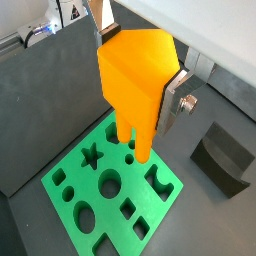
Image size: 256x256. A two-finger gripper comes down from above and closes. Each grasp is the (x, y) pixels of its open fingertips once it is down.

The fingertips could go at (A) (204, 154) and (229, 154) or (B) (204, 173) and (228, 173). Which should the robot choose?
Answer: B

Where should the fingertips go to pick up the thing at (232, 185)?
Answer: [[215, 188], [219, 161]]

